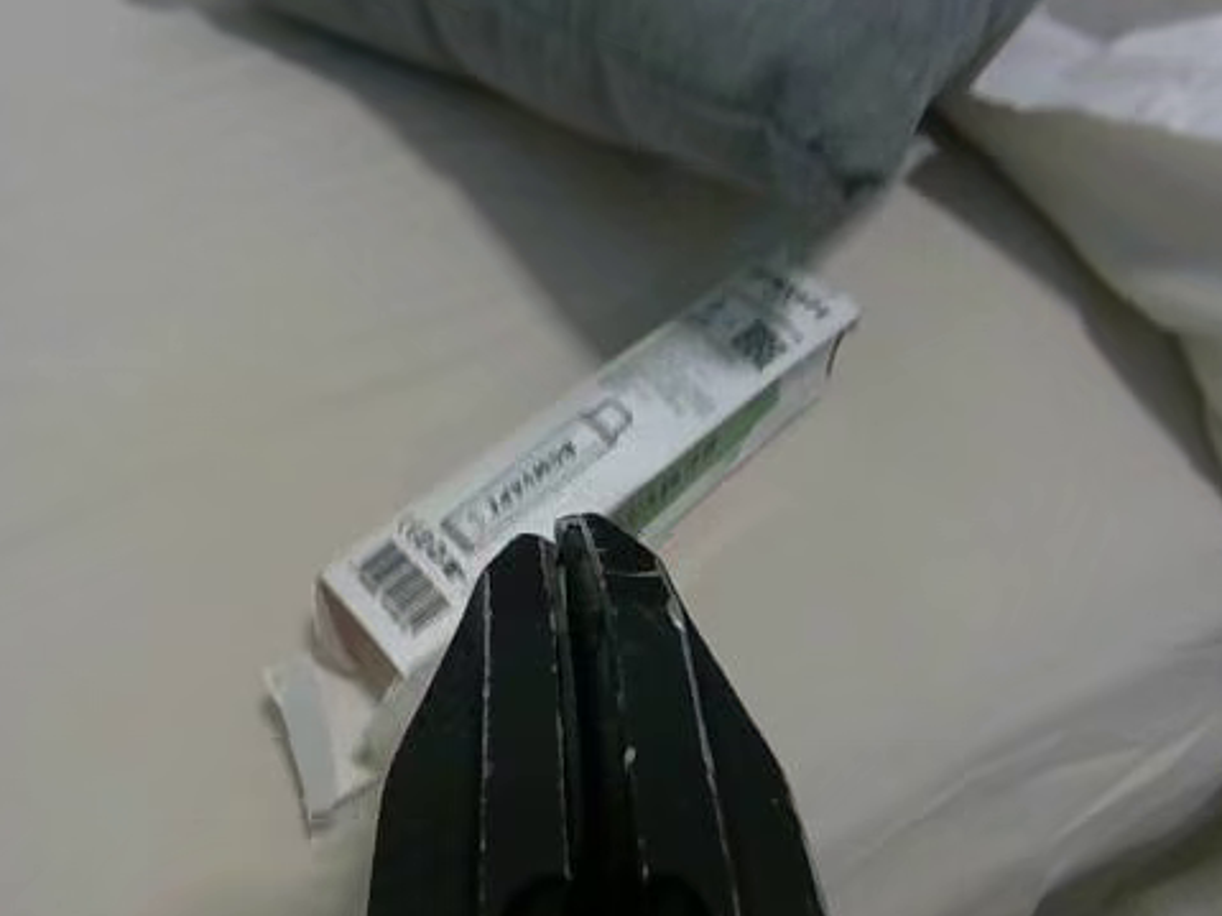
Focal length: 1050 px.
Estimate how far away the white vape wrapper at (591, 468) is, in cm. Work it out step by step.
Actual size ≈ 16.5 cm
Endpoints: (283, 728), (816, 280)
Size in pixels = √((816 - 283)² + (728 - 280)²) = 696 px
Depth = focal length × actual size / size in pixels = 1050 × 16.5 / 696 = 24.9 cm
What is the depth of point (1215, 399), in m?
0.25
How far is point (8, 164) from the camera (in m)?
0.38
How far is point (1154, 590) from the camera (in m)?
0.25
